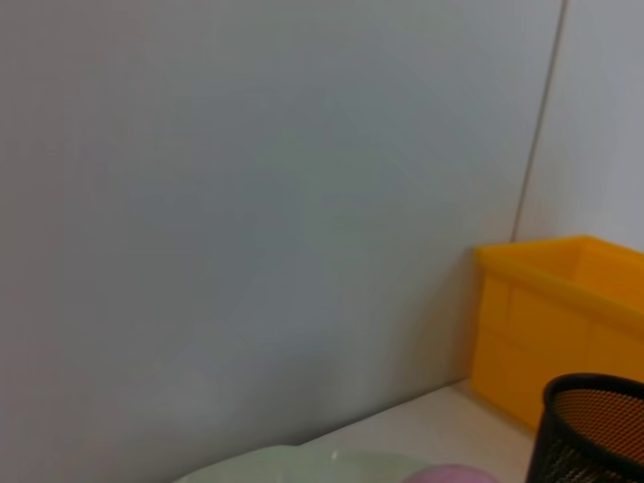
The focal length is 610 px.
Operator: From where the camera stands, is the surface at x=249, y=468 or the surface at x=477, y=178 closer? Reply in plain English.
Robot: From the camera's viewpoint, the closer of the surface at x=249, y=468 and the surface at x=477, y=178 is the surface at x=249, y=468.
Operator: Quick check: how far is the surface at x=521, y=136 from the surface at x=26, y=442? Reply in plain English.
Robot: The surface at x=26, y=442 lies at a distance from the surface at x=521, y=136 of about 0.39 meters.
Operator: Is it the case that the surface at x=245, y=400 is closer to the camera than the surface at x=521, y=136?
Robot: yes
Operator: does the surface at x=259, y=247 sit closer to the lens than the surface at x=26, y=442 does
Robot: no
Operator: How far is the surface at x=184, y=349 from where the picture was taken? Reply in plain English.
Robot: From where the picture was taken, the surface at x=184, y=349 is about 0.33 meters away.
